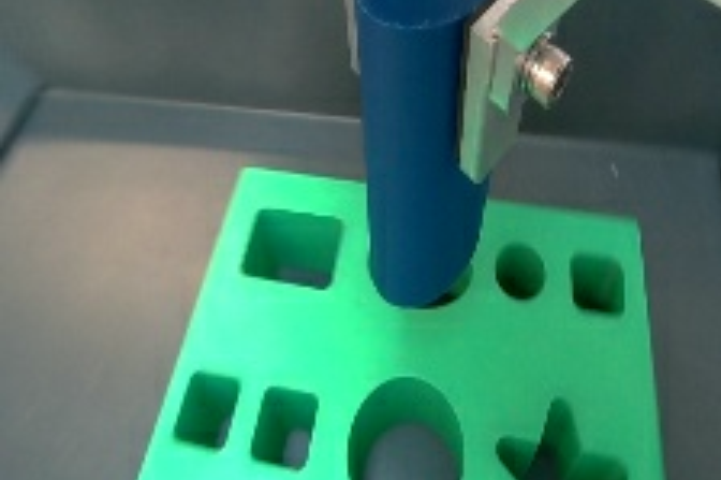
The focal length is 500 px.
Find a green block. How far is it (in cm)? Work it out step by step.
Location: (535, 381)
Endpoints: (168, 391), (655, 391)
Apparent span = 655 − 168 = 487 px
Actual span ≈ 23.2 cm
Depth = focal length × actual span / apparent span = 500 × 23.2 / 487 = 23.8 cm
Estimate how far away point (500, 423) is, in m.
0.230
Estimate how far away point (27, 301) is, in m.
0.327
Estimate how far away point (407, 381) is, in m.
0.245
